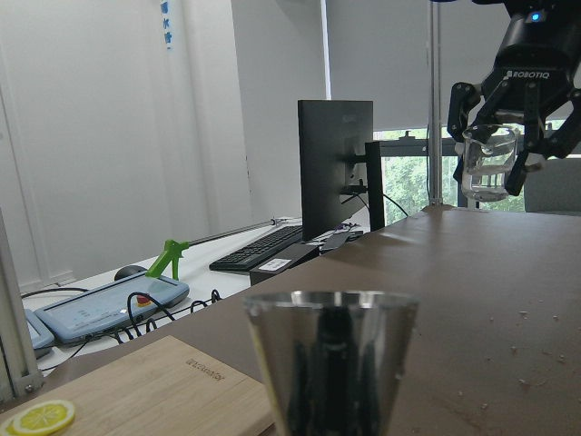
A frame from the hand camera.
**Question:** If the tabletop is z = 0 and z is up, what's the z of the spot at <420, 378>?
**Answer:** 0 mm

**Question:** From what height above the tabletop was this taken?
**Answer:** 300 mm

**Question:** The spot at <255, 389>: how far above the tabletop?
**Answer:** 16 mm

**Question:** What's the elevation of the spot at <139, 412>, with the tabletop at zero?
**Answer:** 16 mm

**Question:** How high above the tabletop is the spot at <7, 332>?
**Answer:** 87 mm

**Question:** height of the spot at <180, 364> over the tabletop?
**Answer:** 16 mm

